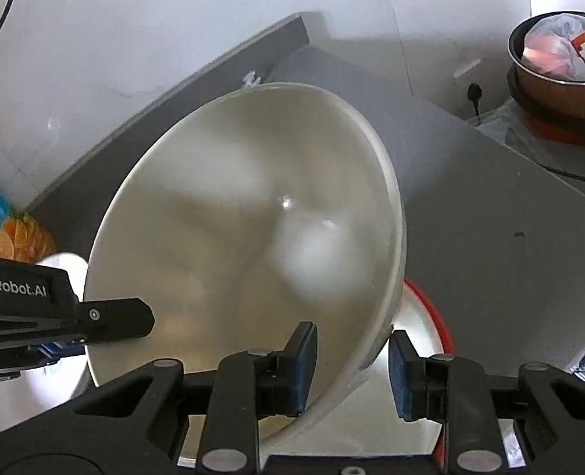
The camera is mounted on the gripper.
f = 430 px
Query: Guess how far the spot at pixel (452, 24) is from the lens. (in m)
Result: 0.695 metres.
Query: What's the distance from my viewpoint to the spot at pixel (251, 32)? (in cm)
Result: 53.5 centimetres.
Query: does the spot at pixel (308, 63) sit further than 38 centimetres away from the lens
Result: Yes.
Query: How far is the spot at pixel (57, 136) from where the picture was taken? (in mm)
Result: 482 millimetres.
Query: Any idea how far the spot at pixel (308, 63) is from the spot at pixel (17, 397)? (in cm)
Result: 53.6 centimetres.
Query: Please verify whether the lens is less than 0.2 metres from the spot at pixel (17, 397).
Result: No.
